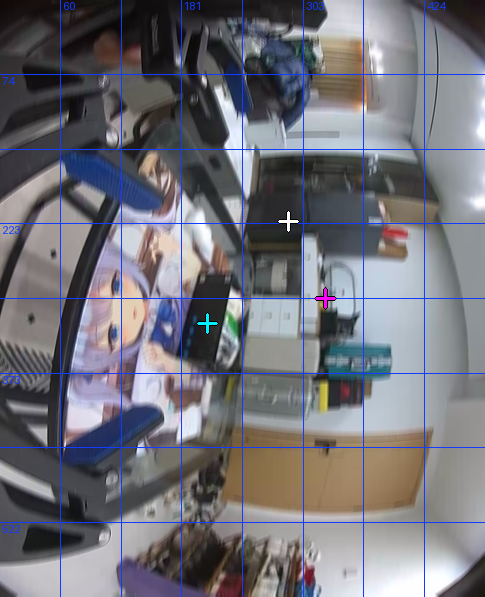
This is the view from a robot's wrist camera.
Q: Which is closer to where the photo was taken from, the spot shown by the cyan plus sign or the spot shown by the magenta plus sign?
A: spot shown by the cyan plus sign
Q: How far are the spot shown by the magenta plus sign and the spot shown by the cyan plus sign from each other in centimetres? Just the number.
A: 176
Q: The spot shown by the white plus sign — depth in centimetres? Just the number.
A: 222
